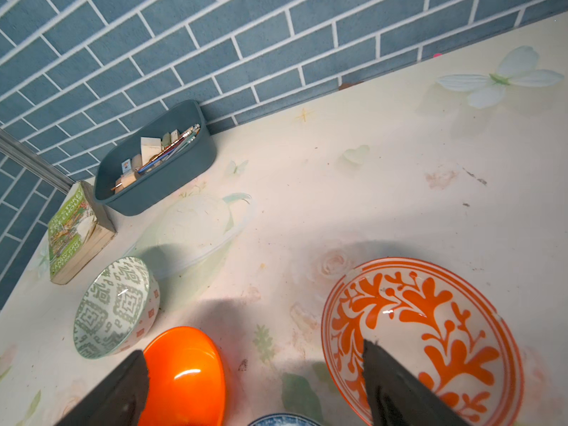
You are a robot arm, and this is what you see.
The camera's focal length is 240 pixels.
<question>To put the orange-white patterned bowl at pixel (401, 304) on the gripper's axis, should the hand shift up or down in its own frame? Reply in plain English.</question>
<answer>In the gripper's frame, pointing straight at the orange-white patterned bowl at pixel (401, 304) requires the gripper to move down.</answer>
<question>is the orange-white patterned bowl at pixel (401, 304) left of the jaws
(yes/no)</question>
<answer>no</answer>
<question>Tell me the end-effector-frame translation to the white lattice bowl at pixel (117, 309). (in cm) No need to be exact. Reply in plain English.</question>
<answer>The TCP reaches the white lattice bowl at pixel (117, 309) after a tool-frame translation of 19cm to the left, 16cm down and 18cm forward.</answer>
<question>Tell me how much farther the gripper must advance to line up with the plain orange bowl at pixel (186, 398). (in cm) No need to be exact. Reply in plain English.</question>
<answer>Measured along the approach axis, the fingertips are short of the plain orange bowl at pixel (186, 398) by 8cm.</answer>
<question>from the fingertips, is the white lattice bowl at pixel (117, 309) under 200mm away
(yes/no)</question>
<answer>no</answer>
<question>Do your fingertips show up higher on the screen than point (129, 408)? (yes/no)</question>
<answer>Yes.</answer>
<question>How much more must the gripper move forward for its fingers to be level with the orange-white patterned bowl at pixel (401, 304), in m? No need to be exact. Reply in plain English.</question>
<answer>The along-axis distance from the fingertips to the orange-white patterned bowl at pixel (401, 304) works out to 0.10m.</answer>
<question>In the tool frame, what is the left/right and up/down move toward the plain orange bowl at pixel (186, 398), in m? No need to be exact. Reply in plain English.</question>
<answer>In the gripper's own frame, pointing the fingers straight at the plain orange bowl at pixel (186, 398) calls for a shift of 0.07m to the left and 0.18m down.</answer>
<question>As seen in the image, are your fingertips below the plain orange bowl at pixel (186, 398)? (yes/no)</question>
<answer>No.</answer>
